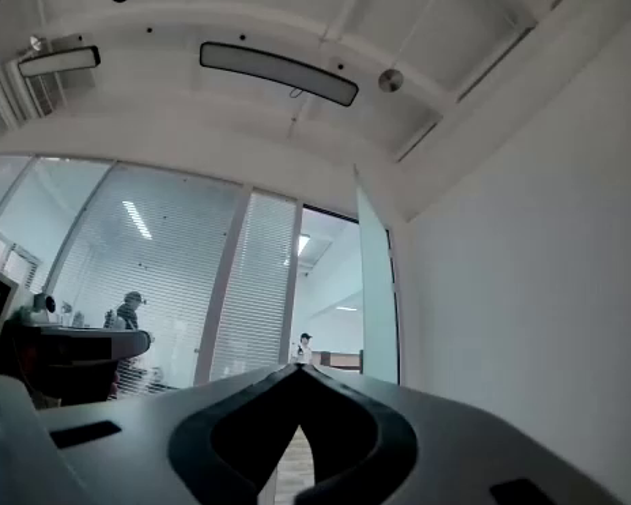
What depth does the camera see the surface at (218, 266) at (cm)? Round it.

Looks like 122 cm.

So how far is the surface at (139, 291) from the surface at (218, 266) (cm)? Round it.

The distance is about 52 cm.

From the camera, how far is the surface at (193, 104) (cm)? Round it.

It's about 182 cm away.

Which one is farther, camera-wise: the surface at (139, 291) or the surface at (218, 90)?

The surface at (218, 90).

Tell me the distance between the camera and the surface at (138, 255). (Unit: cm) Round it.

The surface at (138, 255) sits about 105 cm away.

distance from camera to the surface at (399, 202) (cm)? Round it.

It's about 222 cm away.

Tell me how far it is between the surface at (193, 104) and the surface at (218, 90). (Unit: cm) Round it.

They're about 34 cm apart.

